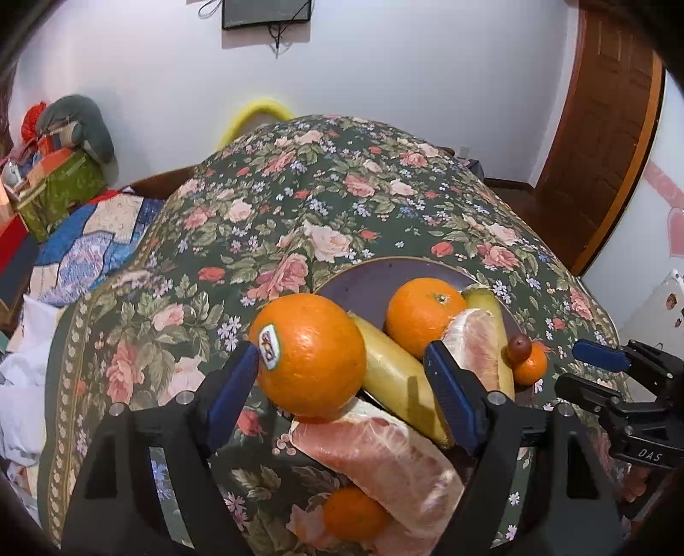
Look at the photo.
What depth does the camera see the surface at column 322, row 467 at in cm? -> 13.0
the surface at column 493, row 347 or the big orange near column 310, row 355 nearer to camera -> big orange near column 310, row 355
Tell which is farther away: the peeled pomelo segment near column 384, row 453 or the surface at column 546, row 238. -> surface at column 546, row 238
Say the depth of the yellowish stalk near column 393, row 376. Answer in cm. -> 14.6
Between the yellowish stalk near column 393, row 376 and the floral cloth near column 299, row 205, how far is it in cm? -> 25.6
